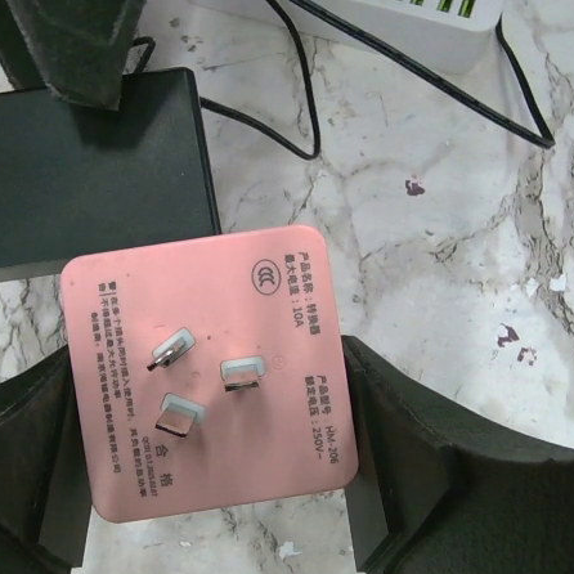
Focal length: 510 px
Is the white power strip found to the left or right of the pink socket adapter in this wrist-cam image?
right

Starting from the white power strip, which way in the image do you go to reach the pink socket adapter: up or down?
down

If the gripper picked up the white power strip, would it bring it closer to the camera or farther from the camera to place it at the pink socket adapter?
closer

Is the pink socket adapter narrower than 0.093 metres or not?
Yes

